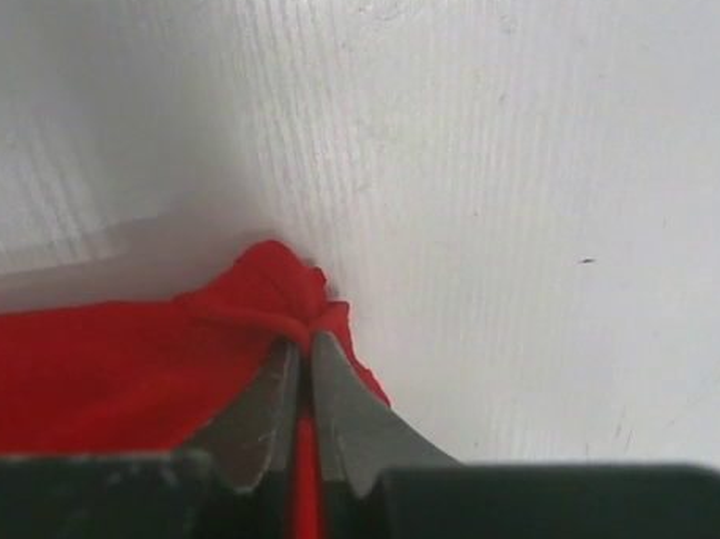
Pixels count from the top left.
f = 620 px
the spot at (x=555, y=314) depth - 21.0 cm.
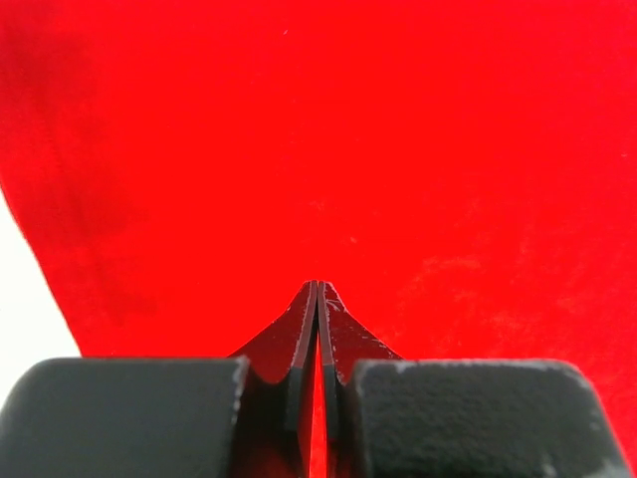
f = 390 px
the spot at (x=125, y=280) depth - 16.2 cm.
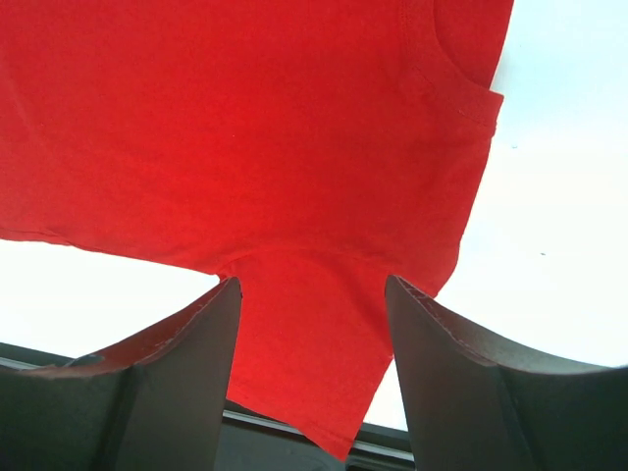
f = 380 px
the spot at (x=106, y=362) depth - 7.0 cm.
